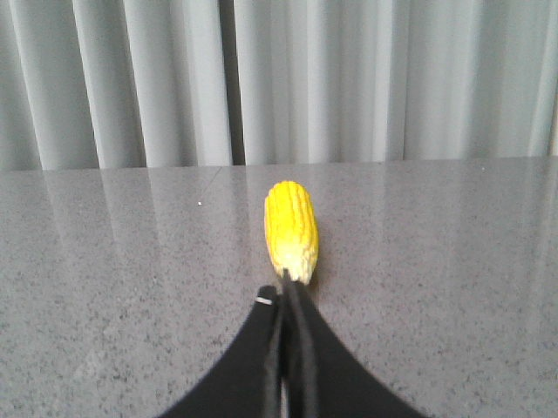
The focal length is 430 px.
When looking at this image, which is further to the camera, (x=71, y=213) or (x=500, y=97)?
(x=500, y=97)

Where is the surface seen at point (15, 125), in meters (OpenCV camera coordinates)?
(-0.463, -0.130, 0.768)

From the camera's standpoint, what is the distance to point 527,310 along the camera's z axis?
308mm

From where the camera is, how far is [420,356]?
0.266 metres

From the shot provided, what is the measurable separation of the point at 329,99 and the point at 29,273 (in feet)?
1.619

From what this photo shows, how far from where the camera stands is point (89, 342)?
294mm

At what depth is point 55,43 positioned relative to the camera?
0.721m

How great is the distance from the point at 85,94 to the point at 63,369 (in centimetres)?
60.4

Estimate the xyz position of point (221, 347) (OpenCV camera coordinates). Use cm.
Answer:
(-3.6, 9.8, 28.2)

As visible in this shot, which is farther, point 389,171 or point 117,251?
point 389,171

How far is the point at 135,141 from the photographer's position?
2.576ft

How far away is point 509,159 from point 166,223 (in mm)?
575

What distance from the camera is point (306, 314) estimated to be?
0.093 meters

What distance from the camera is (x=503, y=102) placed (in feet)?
2.338

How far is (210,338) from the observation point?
0.293 meters

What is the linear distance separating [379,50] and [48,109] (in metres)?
0.563

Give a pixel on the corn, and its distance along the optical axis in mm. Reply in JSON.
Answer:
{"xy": [291, 229], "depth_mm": 361}

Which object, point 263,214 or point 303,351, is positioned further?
point 263,214
